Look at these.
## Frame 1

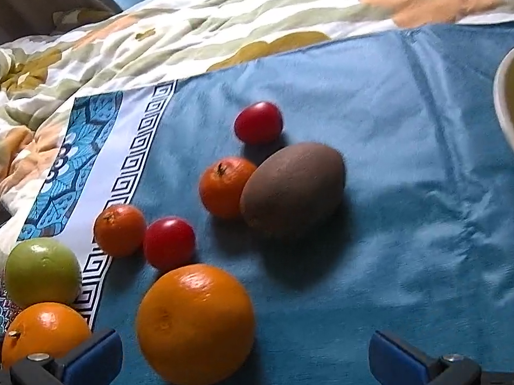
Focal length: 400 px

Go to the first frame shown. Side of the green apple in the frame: left.
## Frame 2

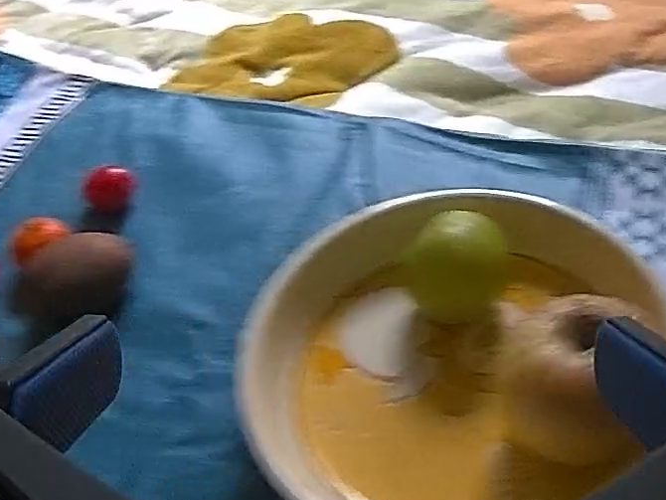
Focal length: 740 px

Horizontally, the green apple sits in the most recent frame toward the right.
